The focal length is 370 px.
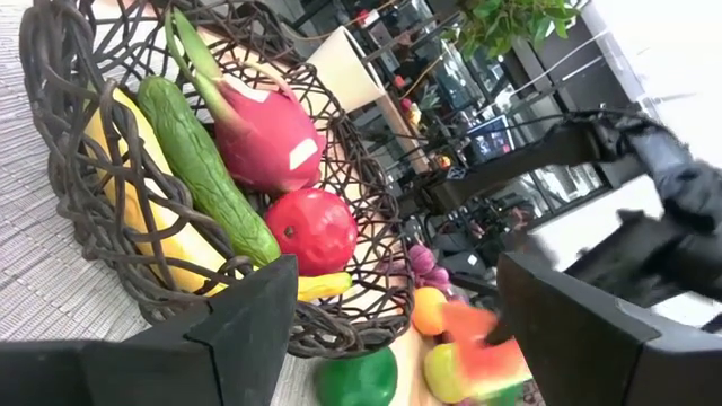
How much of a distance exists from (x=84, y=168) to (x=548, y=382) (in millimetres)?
177

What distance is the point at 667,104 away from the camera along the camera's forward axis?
3.59m

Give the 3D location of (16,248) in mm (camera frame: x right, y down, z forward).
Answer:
(-166, 20, 173)

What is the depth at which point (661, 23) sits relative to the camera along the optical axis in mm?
3374

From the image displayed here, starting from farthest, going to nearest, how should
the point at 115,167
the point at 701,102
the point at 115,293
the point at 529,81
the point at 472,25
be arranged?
the point at 529,81
the point at 701,102
the point at 472,25
the point at 115,293
the point at 115,167

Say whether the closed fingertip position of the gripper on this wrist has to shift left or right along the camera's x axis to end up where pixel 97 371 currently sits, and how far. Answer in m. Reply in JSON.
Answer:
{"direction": "left", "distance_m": 0.038}

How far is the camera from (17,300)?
0.536 ft

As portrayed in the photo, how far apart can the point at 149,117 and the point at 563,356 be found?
0.806ft

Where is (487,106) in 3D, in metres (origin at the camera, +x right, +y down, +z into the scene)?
(1.442, -1.171, 4.259)

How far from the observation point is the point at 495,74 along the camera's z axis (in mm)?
4337

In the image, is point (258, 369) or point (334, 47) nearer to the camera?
point (258, 369)

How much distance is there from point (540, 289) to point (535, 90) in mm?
4766

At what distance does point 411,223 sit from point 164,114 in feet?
1.99

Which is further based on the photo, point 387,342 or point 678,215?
point 678,215

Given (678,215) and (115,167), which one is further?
(678,215)

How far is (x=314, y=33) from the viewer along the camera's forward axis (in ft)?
12.21

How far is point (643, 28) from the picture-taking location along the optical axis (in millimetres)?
3473

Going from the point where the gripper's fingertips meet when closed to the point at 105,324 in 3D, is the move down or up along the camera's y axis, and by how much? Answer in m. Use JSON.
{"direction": "down", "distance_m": 0.043}

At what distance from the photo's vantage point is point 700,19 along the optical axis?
318.5cm

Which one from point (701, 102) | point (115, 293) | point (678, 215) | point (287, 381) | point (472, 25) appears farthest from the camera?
point (701, 102)

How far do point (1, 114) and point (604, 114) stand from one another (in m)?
0.68

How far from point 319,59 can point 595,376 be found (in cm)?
59.1

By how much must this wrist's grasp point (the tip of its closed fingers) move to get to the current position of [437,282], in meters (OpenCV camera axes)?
(0.115, 0.112, 0.522)

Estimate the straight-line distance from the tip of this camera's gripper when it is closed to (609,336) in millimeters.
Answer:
57

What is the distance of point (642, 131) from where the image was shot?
1.620ft

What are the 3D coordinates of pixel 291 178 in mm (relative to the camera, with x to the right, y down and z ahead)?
(-61, -23, 305)

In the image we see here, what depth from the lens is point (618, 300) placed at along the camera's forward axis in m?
0.07
